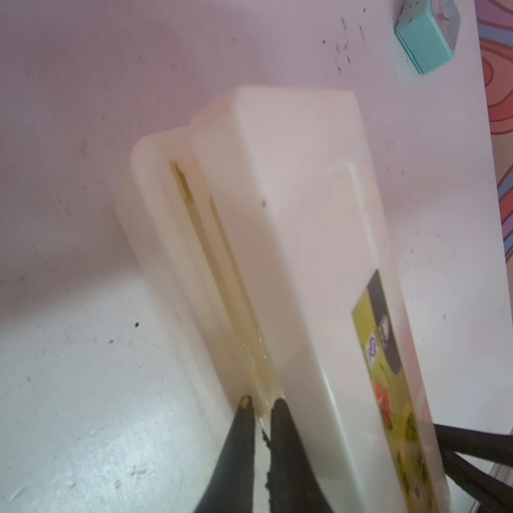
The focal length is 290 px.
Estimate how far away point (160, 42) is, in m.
0.157
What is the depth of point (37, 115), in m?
0.127
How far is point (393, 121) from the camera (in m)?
0.280
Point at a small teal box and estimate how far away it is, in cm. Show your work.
Position in the image: (427, 27)
Endpoints: (397, 36), (457, 36)
Span in the image = 457 − 397 = 60 px
True span ≈ 6.0 cm
Distance from the camera = focal length × true span ÷ span in the image = 290 × 6.0 ÷ 60 = 29.0 cm
